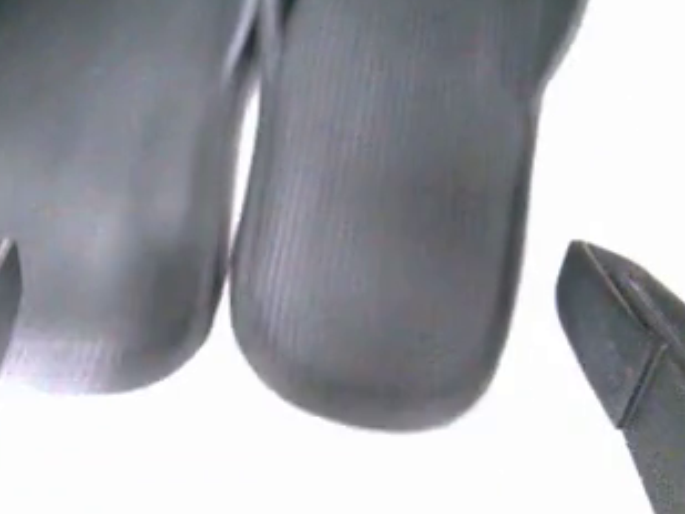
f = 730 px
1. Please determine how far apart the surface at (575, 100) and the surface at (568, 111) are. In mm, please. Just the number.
5
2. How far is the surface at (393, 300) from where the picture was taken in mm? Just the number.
188
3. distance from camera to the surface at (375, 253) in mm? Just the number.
190
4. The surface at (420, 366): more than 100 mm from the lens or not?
Yes.
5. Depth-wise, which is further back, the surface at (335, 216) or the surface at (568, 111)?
surface at (568, 111)
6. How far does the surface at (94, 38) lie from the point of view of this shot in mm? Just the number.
208
